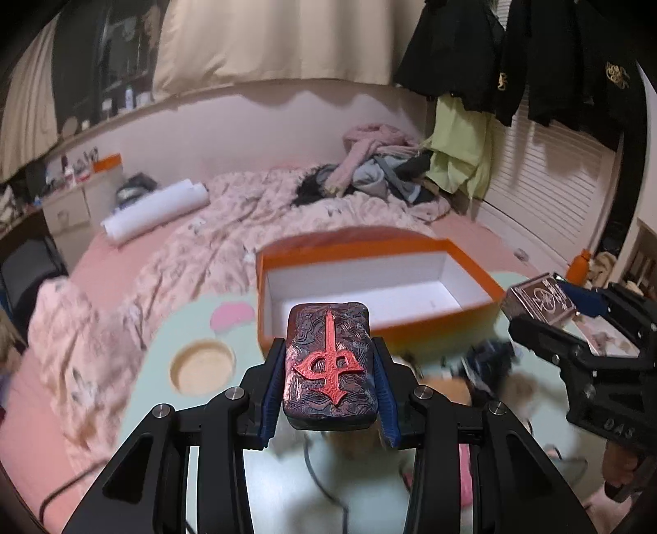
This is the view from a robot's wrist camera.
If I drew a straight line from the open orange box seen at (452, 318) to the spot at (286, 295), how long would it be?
0.184 metres.

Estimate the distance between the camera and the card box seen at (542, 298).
0.135 metres.

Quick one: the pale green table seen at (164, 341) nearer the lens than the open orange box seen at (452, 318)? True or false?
False.

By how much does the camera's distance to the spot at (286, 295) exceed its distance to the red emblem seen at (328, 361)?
0.200 metres.

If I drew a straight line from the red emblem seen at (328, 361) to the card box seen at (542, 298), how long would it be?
0.161 metres.

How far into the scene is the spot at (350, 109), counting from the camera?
1.031 metres.

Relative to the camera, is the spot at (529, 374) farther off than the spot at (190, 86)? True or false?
False.

